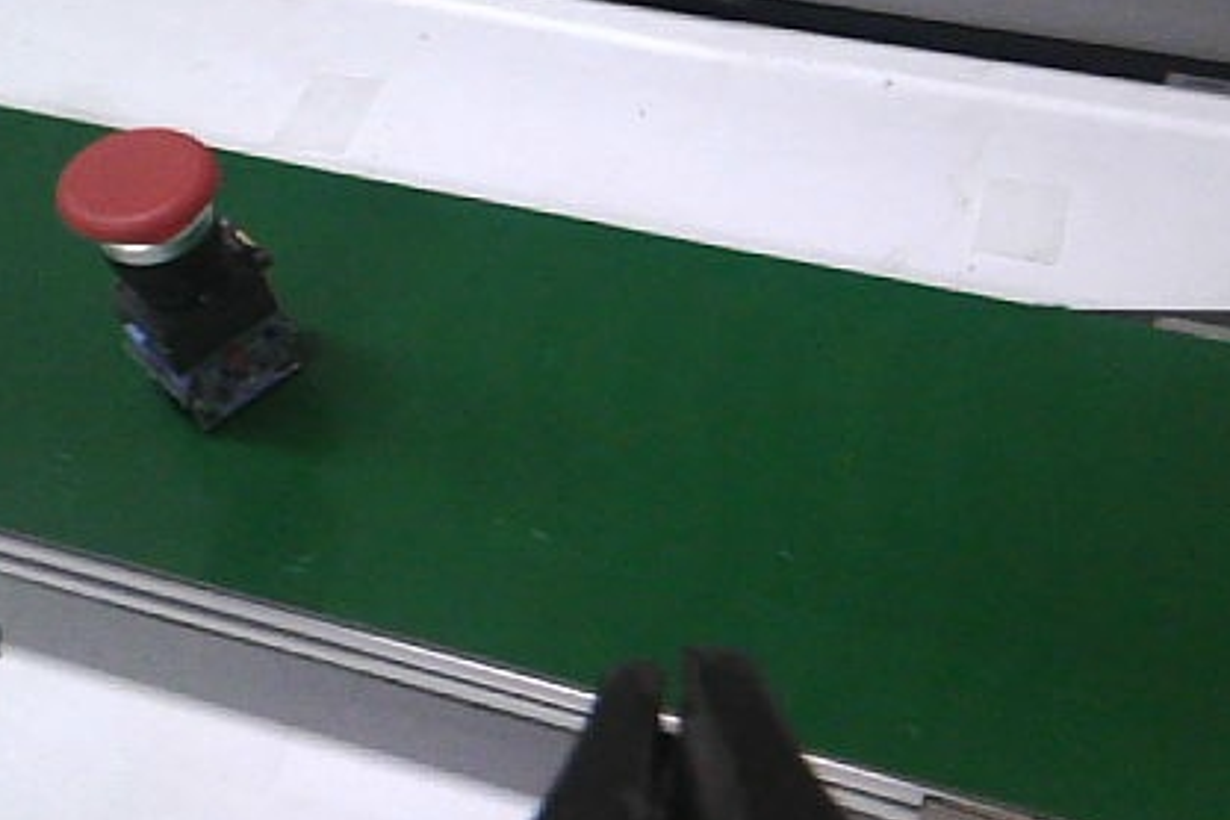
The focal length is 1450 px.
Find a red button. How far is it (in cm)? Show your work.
Position in the image: (134, 187)
Opposite edges: (60, 187), (216, 187)
Span in the image = 216 - 60 = 156 px
Actual span ≈ 3.5 cm
Distance from the camera = focal length · actual span / span in the image = 1450 · 3.5 / 156 = 32.5 cm
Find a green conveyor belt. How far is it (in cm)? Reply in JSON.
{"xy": [1104, 573], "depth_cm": 34.8}
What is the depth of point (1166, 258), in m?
0.509
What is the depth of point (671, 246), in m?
0.425
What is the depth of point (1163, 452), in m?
0.370
